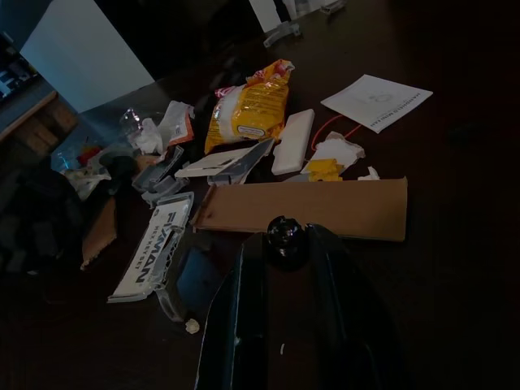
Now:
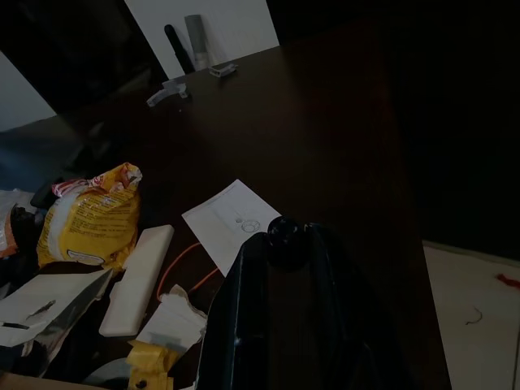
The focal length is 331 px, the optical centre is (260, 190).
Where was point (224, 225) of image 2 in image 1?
[360, 101]
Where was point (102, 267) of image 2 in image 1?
[260, 142]
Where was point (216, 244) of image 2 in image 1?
[356, 112]
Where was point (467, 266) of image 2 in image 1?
out of view
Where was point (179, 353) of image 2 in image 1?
[341, 168]
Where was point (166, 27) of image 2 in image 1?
out of view
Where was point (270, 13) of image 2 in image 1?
out of view
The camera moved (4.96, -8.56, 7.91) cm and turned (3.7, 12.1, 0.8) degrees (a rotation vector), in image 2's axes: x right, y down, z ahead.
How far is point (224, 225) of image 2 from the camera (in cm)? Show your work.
Match in image 1: (360, 101)
Lens distortion: small
Corrected for the turn = (360, 101) rotated by (-3.7, -12.1, -0.8) degrees = (285, 126)
Parallax in y = 126 - 225 = -99 px
Pixels from centre = 126 - 190 = -64 px
Depth = (focal length × move down - pixels from centre × move ahead) / parallax = (331 × (-8.56) - (-64) × 7.91) / (-99) = (-2833.36 - (-506.24)) / (-99) = -2327.12 / (-99) = 23.5 cm
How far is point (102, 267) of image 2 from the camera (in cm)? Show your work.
Match in image 1: (260, 142)
Lens distortion: small
Corrected for the turn = (260, 142) rotated by (-3.7, -12.1, -0.8) degrees = (189, 163)
Parallax in y = 163 - 267 = -104 px
Pixels from centre = 163 - 190 = -27 px
Depth = (focal length × move down - pixels from centre × move ahead) / parallax = (331 × (-8.56) - (-27) × 7.91) / (-104) = (-2833.36 - (-213.57)) / (-104) = -2619.79 / (-104) = 25.2 cm
